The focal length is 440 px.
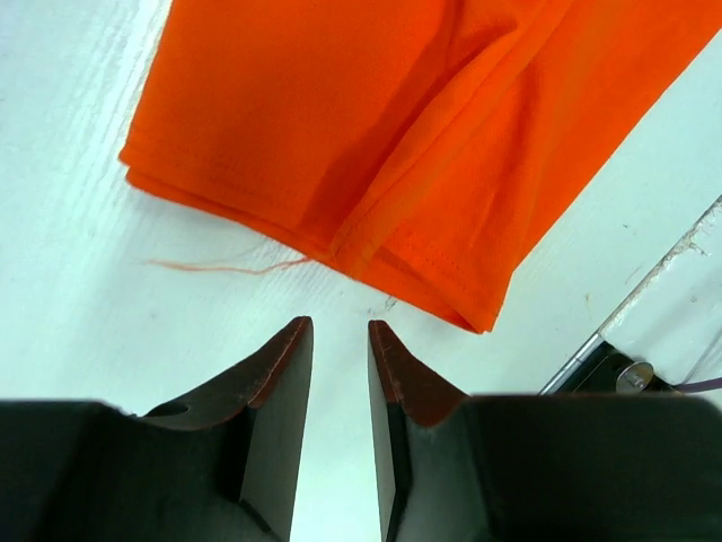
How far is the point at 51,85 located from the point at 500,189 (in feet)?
0.620

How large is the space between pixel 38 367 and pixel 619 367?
1.154 ft

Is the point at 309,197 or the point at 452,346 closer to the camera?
the point at 309,197

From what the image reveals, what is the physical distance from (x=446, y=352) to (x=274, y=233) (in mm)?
129

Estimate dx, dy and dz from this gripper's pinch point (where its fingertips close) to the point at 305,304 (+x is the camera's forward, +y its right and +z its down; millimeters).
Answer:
(80, -21, -3)

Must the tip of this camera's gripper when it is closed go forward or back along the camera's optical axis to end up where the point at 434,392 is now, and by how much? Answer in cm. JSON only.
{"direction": "back", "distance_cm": 6.5}

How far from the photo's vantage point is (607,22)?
0.186 m

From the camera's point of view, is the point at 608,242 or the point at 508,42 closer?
the point at 508,42

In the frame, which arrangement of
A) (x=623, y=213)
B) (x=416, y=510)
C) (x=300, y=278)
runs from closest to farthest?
1. (x=416, y=510)
2. (x=300, y=278)
3. (x=623, y=213)

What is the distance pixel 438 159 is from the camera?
0.585 ft

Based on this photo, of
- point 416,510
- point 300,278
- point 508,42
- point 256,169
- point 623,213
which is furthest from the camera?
point 623,213

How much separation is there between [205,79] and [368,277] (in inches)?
4.29

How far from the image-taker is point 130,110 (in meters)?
0.173

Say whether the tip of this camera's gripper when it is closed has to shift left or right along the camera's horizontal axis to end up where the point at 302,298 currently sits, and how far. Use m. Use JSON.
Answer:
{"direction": "left", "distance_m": 0.022}

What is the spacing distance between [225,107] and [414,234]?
0.099 m

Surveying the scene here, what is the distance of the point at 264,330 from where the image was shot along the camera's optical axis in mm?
232

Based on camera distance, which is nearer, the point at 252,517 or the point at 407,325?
the point at 252,517

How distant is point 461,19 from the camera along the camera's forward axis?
0.575ft

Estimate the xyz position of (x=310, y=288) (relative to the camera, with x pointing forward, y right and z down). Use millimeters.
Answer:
(226, -23, 5)

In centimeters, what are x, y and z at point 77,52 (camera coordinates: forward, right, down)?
(16.1, -10.3, -8.3)

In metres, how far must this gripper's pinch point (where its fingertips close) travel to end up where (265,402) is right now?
0.070

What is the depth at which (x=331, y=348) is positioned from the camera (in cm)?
24.6

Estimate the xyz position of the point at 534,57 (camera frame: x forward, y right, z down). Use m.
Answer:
(0.181, 0.073, -0.091)

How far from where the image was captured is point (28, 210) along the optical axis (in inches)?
7.16

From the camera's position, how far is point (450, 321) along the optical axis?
9.42 inches

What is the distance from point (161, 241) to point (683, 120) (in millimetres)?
269

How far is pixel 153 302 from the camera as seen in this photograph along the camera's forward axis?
21.2cm
